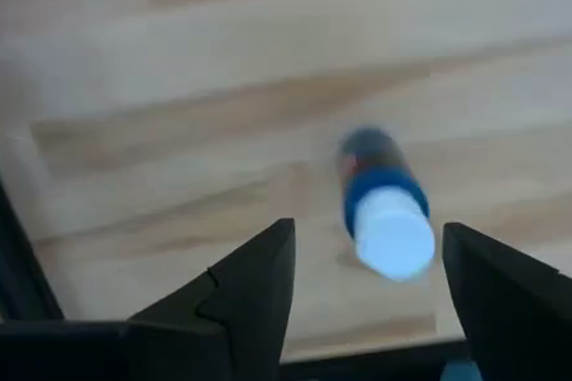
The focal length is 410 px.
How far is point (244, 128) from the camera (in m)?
0.228
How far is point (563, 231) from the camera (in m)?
0.250
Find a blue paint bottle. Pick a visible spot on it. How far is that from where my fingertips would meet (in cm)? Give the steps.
Where the fingertips would meet: at (370, 237), depth ≈ 11.0 cm
Blue paint bottle: at (386, 210), depth ≈ 14.1 cm
Ahead = object depth - fingertip depth = 14.1 - 11.0 = 3.1 cm
Right of the fingertips ≈ 0.8 cm
Down from the fingertips ≈ -0.4 cm
Total distance = √(ahead² + right² + down²) = √(3.1² + 0.8² + (-0.4)²) = 3.2 cm
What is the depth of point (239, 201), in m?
0.242
